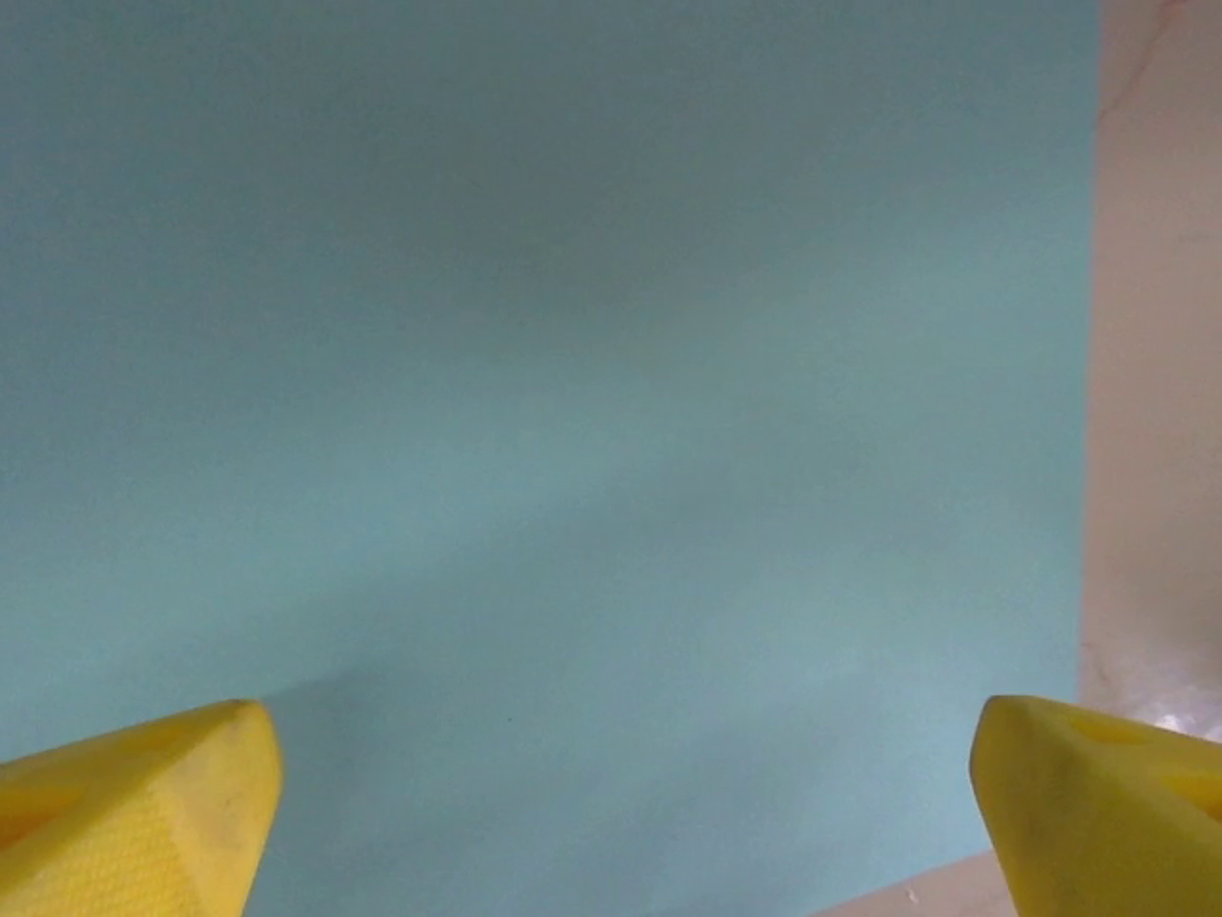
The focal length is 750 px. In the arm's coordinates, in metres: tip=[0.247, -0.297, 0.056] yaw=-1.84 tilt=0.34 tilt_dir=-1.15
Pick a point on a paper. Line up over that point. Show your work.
Paper: pixel (548, 396)
Spot straight below the gripper: (564, 610)
Offset right in the picture ≈ -0.001 m
Offset up in the picture ≈ 0.038 m
Picture right, in the arm's axes = (cos(yaw), sin(yaw)) = (cos(-1.84), sin(-1.84)) = (-0.266, -0.964)
Picture up, in the arm's axes = (-sin(yaw), cos(yaw)) = (0.964, -0.266)
Move = offset right × picture right + offset up × picture up = -0.001 × (-0.266, -0.964) + 0.038 × (0.964, -0.266) = (0.037, -0.009) m
Target = tip + move = (0.247, -0.297) + (0.037, -0.009) = (0.284, -0.306) m
Length of the move = √(0.037² + (-0.009)²) = 0.038 m
Lined up before moving (within 0.02 m)? 0.038 ≥ 0.02, so no
